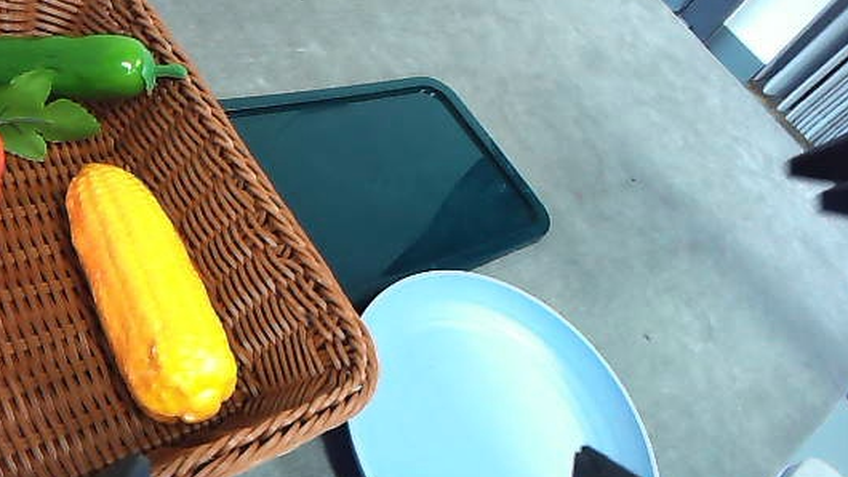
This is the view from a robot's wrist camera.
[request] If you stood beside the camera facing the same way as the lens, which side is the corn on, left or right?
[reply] left
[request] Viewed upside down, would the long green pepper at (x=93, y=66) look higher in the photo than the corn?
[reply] no
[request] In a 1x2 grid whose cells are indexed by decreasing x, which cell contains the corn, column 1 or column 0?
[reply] column 1
